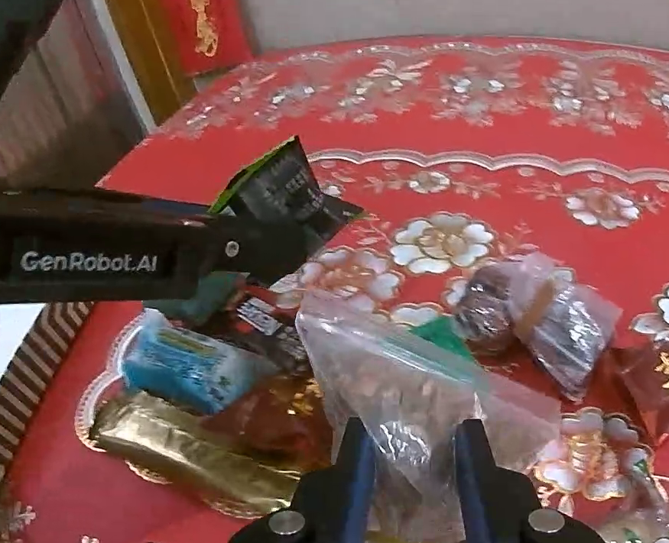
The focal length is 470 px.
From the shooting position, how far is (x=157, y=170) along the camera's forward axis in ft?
1.513

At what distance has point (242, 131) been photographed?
467mm

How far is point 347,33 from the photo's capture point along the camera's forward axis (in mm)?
625

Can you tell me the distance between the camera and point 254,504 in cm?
15.8

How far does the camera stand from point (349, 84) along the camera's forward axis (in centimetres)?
49.0

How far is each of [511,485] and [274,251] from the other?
0.112 m

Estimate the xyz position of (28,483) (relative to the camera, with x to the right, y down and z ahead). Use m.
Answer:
(-0.195, 0.122, 0.223)

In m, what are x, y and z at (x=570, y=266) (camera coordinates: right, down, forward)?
(0.129, -0.004, 0.235)

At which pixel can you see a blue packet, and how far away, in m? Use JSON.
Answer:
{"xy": [185, 366], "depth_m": 0.213}

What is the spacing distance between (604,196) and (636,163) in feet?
0.181

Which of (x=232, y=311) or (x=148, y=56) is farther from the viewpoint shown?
(x=148, y=56)

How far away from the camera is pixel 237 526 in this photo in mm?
181

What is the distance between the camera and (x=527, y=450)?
0.123m

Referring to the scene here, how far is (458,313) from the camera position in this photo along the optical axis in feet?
0.649

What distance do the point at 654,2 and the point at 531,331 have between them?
51.9cm

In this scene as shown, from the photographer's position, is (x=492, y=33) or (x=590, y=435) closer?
(x=590, y=435)

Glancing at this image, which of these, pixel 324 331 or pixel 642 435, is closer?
pixel 324 331

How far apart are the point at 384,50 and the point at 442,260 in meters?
0.405

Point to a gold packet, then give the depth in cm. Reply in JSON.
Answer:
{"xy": [185, 458], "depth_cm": 17.8}
